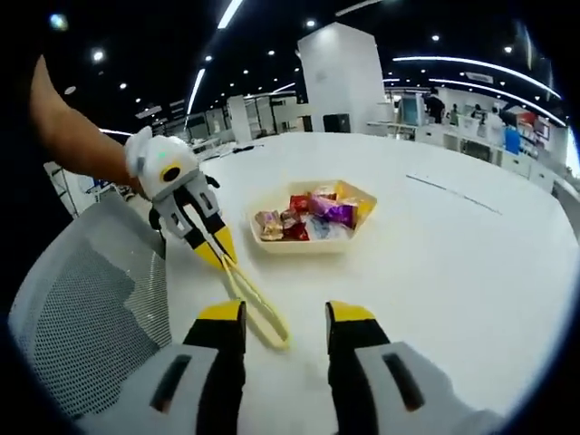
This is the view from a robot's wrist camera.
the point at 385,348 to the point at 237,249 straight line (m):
0.26
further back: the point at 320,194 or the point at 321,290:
point at 320,194
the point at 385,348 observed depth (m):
0.05
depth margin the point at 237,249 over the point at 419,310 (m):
0.14
